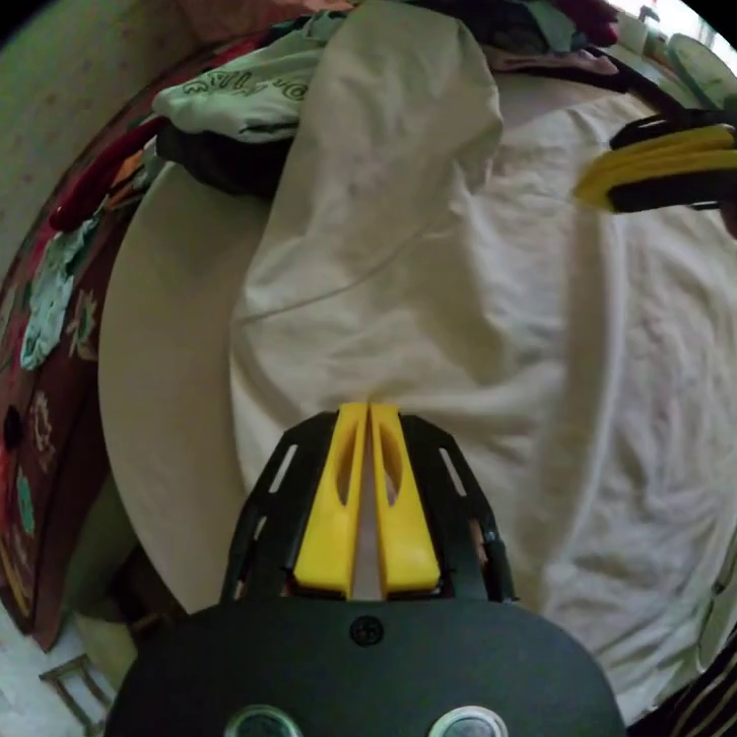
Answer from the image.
(1) From the camera, how far is the spot at (x=480, y=236)?
Solution: Approximately 197mm.
(2) the depth at the spot at (x=464, y=314)?
Solution: Somewhere near 186mm.
(3) What is the depth value of the spot at (x=134, y=266)?
Solution: It's about 277mm away.
(4) ok so the spot at (x=432, y=200) and the spot at (x=570, y=284), which one is further away from the camera in this shot
Solution: The spot at (x=432, y=200) is the farther one.
(5) Say how far the spot at (x=503, y=188) is from the spot at (x=464, y=314).
Solution: About 131mm apart.
